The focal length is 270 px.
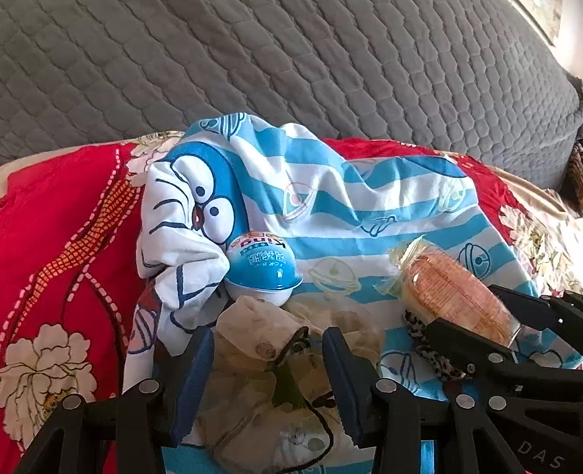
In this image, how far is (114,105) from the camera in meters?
0.324

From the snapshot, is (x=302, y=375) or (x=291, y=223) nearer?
(x=302, y=375)

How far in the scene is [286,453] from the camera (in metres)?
0.083

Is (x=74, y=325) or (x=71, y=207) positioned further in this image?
(x=71, y=207)

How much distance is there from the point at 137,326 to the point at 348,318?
10.2cm

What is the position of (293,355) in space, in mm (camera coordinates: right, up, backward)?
(2, -50, -109)

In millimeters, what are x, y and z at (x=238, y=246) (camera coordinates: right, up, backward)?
(-31, -5, -156)

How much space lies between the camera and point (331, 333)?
0.103 m

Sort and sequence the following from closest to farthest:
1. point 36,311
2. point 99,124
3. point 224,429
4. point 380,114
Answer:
point 224,429 → point 36,311 → point 99,124 → point 380,114

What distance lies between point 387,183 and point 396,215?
28 millimetres

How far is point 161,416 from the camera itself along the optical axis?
0.059 m

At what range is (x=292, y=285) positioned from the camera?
15.4cm

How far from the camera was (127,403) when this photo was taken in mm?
57

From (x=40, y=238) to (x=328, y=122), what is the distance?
446 mm

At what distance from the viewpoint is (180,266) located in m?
0.121

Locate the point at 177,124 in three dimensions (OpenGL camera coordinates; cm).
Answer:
(-17.4, 18.1, -38.1)

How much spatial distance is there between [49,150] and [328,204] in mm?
461

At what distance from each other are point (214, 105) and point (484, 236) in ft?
1.313

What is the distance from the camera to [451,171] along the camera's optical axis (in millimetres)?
216

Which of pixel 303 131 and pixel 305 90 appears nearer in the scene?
pixel 303 131

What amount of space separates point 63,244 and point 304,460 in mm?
232

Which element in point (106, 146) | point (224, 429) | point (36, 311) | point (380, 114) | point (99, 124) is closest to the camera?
point (224, 429)

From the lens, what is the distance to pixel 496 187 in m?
0.370
